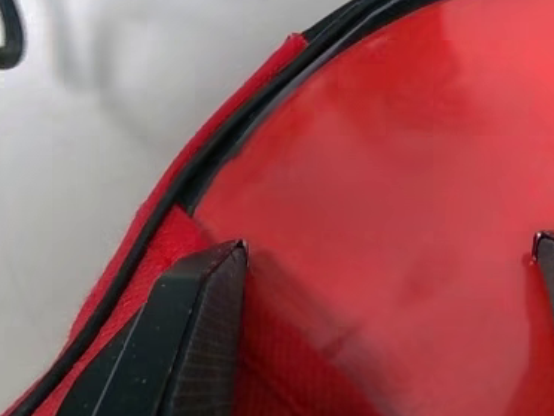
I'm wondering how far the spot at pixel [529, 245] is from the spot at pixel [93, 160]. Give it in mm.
Approx. 97 mm.

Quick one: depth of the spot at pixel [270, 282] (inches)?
Approx. 4.2 in.

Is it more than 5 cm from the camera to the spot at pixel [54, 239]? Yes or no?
Yes.

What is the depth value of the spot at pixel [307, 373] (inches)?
Approx. 3.7 in.

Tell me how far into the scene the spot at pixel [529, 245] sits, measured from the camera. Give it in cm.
Approx. 10.2 cm.

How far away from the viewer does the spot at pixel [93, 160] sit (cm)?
Approx. 13.9 cm.

